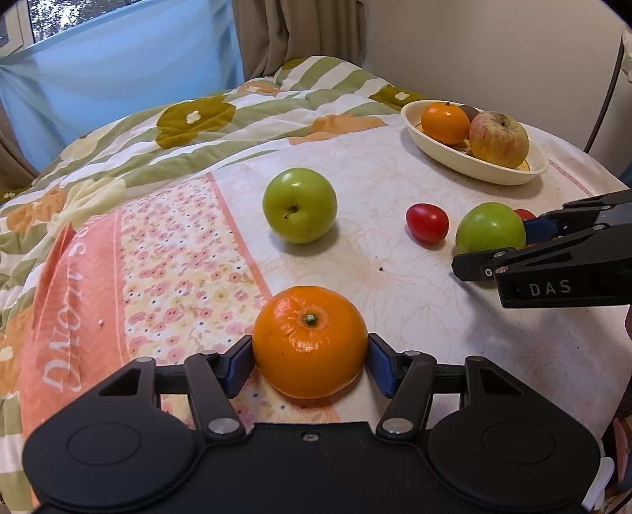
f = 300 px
Question: If a detector's box slid from the orange seen at [310, 338] onto the brown kiwi by mistake, did it slide right or left?
Answer: right

Question: If the orange seen at [310, 338] were packed so it is in the same image column as the brown kiwi, would that mean pushing it right?
Answer: yes

Question: Judging sizes from this photo as if everything were the same distance away, would you overestimate or underestimate the size of the brown kiwi relative to the orange seen at [310, 338]?
Answer: underestimate

Question: If you index the photo as a matrix with rows counted from the top, does the green apple seen at [299, 199] sit in a later row than the orange seen at [310, 338]?
Answer: no

Question: To make 'the brown kiwi is ___ the camera than the green apple seen at [299, 199]' true, which would you put in the blank, farther from or closer to?
Answer: farther from

Question: If the two were slid sideways, each keeping its distance from the camera, until they overlapped in the picture, which of the orange seen at [310, 338] or the pale red apple seen at [499, 140] would be partly hidden?
Answer: the pale red apple

